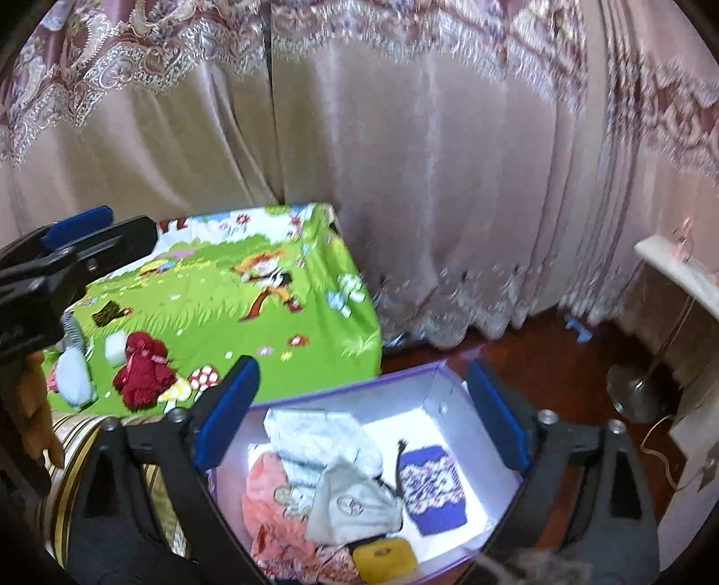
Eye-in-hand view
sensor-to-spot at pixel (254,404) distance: 0.290 m
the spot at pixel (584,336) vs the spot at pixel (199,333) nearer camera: the spot at pixel (199,333)
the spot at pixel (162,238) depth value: 0.672 m
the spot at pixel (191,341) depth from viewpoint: 0.379 m
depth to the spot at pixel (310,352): 0.380 m
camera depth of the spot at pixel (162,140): 0.516 m
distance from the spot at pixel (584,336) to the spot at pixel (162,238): 2.046 m
